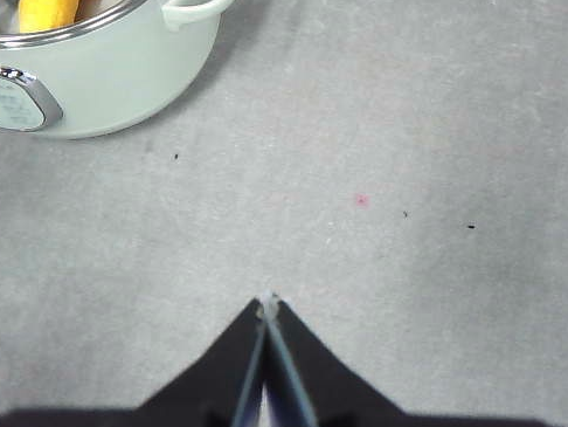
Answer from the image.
**distance camera point column 80, row 157**
approximately 442 mm

**depth check: point column 426, row 138 vs point column 46, row 71, which is farther**
point column 426, row 138

**How far off is point column 201, row 173 from whoever took this picture?**
approximately 441 mm

**Tell me the distance between point column 181, row 227 and point column 80, row 157.**
approximately 108 mm

